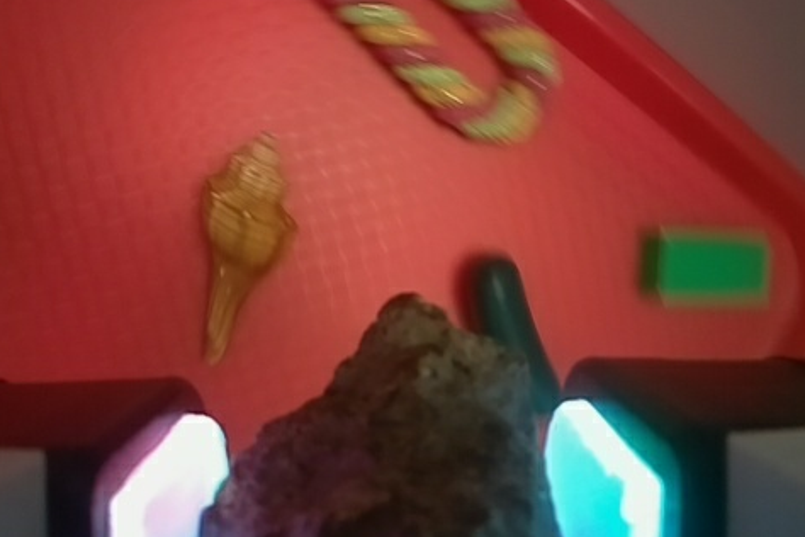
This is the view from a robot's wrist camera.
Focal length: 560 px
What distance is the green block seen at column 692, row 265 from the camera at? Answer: 0.248m.
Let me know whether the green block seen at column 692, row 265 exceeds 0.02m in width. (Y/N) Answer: Y.
